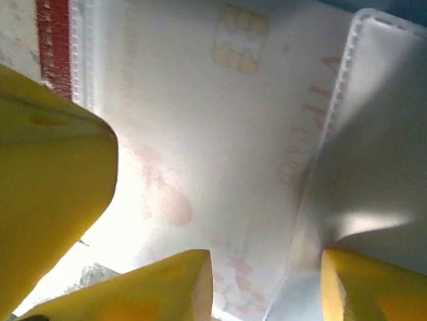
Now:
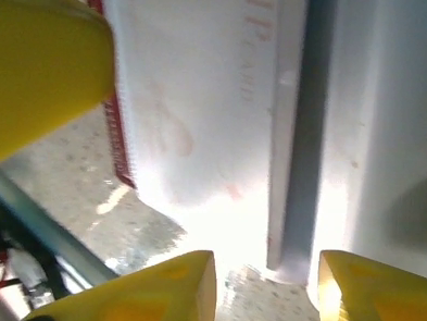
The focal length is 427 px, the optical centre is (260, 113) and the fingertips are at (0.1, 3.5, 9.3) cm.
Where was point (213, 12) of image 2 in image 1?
[258, 91]
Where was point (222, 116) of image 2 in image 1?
[245, 196]
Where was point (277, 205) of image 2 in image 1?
[294, 281]
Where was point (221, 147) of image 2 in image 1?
[233, 223]
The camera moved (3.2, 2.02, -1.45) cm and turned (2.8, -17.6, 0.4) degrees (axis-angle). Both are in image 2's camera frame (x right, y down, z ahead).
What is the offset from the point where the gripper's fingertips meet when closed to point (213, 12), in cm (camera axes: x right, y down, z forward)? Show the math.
In image 1: (258, 91)
Lens distortion: small
Corrected for the turn = (258, 91) rotated by (-2.8, 17.6, -0.4) degrees = (393, 111)
Shift in x = 393 - 213 = 180 px
Pixels from centre = 393 - 260 = 133 px
Depth = (focal length * move right - pixels from centre * move ahead) / shift = (427 * 3.2 - 133 * (-1.45)) / 180 = (1366.4 - (-192.85)) / 180 = 1559.25 / 180 = 8.7 cm
Right of the camera = (x - centre x) * depth / focal length = (213 - 260) * 8.7 / 427 = -1.0 cm
Down from the camera = (y - centre y) * depth / focal length = (12 - 113) * 8.7 / 427 = -2.1 cm
Offset = (right, down, depth) - fingertips = (-1.0, -2.1, 8.7) - (0.1, 3.5, 9.3) = (-1.1, -5.6, -0.6) cm
Between the fingers? no
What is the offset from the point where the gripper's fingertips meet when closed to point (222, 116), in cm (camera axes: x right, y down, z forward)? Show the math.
In image 1: (245, 196)
Lens distortion: small
Corrected for the turn = (245, 196) rotated by (-2.8, 17.6, -0.4) degrees = (380, 221)
Shift in x = 380 - 222 = 158 px
Pixels from centre = 380 - 260 = 120 px
Depth = (focal length * move right - pixels from centre * move ahead) / shift = (427 * 3.2 - 120 * (-1.45)) / 158 = (1366.4 - (-174)) / 158 = 1540.4 / 158 = 9.7 cm
Right of the camera = (x - centre x) * depth / focal length = (222 - 260) * 9.7 / 427 = -0.9 cm
Down from the camera = (y - centre y) * depth / focal length = (116 - 113) * 9.7 / 427 = 0.1 cm
Offset = (right, down, depth) - fingertips = (-0.9, 0.1, 9.7) - (0.1, 3.5, 9.3) = (-1.0, -3.4, 0.4) cm
Between the fingers? no
